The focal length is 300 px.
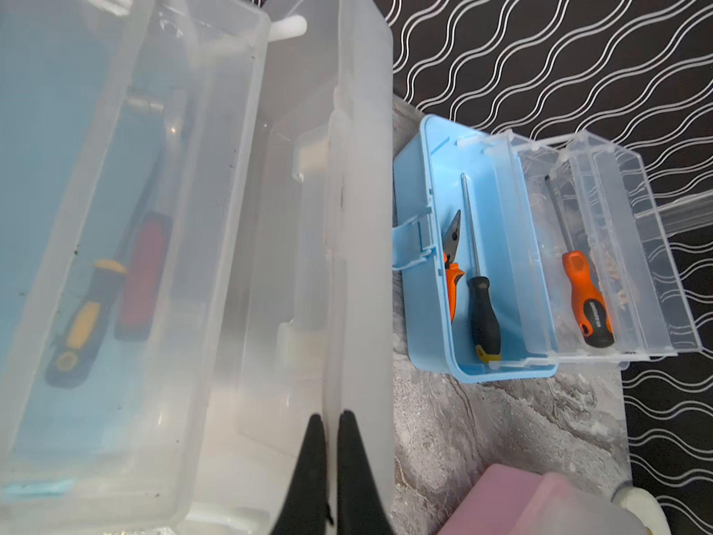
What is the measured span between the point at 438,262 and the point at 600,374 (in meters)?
0.398

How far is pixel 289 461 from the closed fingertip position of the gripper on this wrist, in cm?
8.6

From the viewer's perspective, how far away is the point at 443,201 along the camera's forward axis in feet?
1.369

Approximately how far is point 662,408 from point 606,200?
32.4 cm

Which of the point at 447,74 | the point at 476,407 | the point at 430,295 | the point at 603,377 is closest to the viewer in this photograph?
the point at 430,295

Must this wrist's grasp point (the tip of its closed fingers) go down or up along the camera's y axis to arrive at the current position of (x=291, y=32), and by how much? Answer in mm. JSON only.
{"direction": "up", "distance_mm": 143}

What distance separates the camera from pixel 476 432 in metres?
0.358

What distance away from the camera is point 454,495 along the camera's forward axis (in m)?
0.325

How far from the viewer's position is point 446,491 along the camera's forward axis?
32.1 centimetres

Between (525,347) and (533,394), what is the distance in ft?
0.351

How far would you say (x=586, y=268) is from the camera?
0.415 meters

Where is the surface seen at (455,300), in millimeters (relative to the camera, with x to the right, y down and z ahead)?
(118, 37, 376)

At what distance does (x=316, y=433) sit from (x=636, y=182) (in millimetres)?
574

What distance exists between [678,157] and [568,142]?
0.201 meters

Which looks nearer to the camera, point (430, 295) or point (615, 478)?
point (430, 295)

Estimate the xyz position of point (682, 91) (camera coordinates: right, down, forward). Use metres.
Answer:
(0.408, -0.207, 0.409)

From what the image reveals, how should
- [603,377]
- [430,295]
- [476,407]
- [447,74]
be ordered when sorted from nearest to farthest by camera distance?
[430,295] → [476,407] → [447,74] → [603,377]

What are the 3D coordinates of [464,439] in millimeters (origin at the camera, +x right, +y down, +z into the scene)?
(119, 178, 347)

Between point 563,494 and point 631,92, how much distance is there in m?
0.458

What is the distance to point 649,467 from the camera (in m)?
0.494

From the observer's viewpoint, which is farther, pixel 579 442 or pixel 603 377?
pixel 603 377

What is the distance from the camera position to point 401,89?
44.3 centimetres

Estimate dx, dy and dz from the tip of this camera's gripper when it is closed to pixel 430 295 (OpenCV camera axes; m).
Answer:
(0.080, -0.023, 0.215)

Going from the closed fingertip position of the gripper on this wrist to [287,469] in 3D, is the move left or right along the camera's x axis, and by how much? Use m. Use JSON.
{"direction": "left", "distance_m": 0.030}

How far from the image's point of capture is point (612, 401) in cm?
50.3

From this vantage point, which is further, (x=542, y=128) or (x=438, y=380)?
(x=542, y=128)

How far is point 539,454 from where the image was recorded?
0.396 metres
